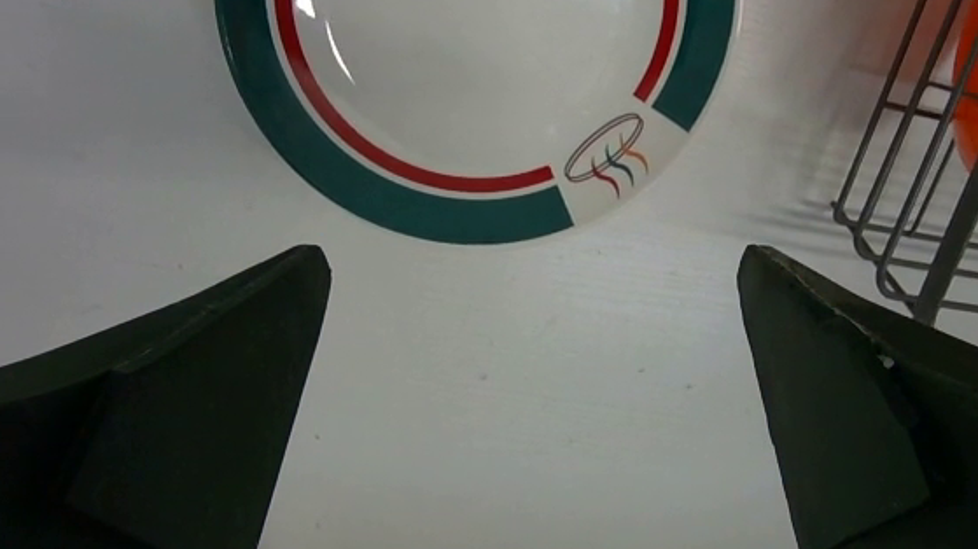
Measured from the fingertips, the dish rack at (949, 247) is 18cm away.
